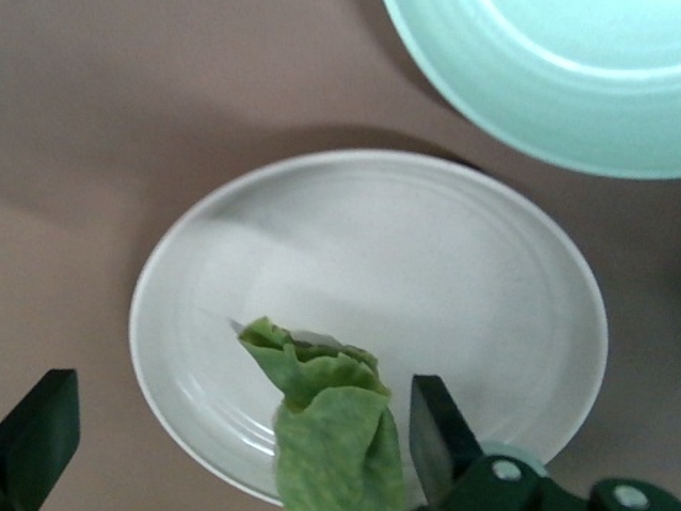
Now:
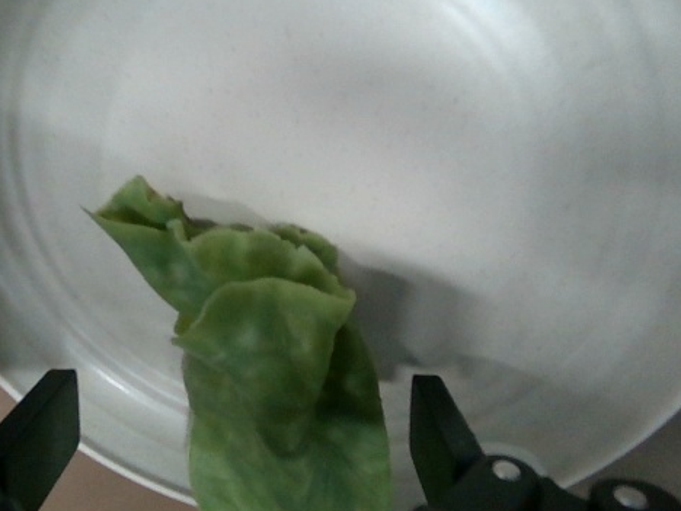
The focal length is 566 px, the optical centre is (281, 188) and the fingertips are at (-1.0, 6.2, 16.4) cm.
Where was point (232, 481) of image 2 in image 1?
[305, 491]
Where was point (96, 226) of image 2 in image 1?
[237, 343]
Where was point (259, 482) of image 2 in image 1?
[326, 492]
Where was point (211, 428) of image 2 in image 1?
[291, 459]
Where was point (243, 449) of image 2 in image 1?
[314, 472]
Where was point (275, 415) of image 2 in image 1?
[344, 456]
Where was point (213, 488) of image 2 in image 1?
[293, 495]
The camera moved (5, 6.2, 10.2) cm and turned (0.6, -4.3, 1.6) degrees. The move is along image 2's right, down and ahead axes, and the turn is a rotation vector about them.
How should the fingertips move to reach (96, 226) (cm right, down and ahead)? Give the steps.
Same point in image 1: (237, 343)
Lens distortion: small
With the camera's turn undone = (237, 343) rotated by (-0.6, 4.3, -1.6) degrees = (284, 350)
Shift in x = 284 − 96 = 188 px
Pixels from centre = 284 − 281 = 3 px
Depth = (focal length × move right − pixels from centre × move ahead) ÷ shift = (566 × 5 − 3 × 10.2) ÷ 188 = (2830 − 30.6) ÷ 188 = 2799.4 ÷ 188 = 14.9 cm
Right of the camera = (x − centre x) × depth ÷ focal length = (96 − 281) × 14.9 ÷ 566 = -4.9 cm
Down from the camera = (y − centre y) × depth ÷ focal length = (226 − 188) × 14.9 ÷ 566 = 1.0 cm
From the fingertips = (right, down, depth) − fingertips = (-4.9, 1.0, 14.9) − (-1.0, 6.2, 16.4) = (-3.9, -5.2, -1.5) cm
Between the fingers? no
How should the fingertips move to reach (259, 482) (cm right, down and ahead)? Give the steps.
Same point in image 1: (326, 492)
Lens distortion: small
With the camera's turn undone = (326, 492) rotated by (-0.6, 4.3, -1.6) degrees = (378, 501)
Shift in x = 378 − 259 = 119 px
Pixels from centre = 378 − 281 = 97 px
Depth = (focal length × move right − pixels from centre × move ahead) ÷ shift = (566 × 5 − 97 × 10.2) ÷ 119 = (2830 − 989.4) ÷ 119 = 1840.6 ÷ 119 = 15.5 cm
Right of the camera = (x − centre x) × depth ÷ focal length = (259 − 281) × 15.5 ÷ 566 = -0.6 cm
Down from the camera = (y − centre y) × depth ÷ focal length = (482 − 188) × 15.5 ÷ 566 = 8.1 cm
From the fingertips = (right, down, depth) − fingertips = (-0.6, 8.1, 15.5) − (-1.0, 6.2, 16.4) = (0.4, 1.9, -0.9) cm
Between the fingers? no
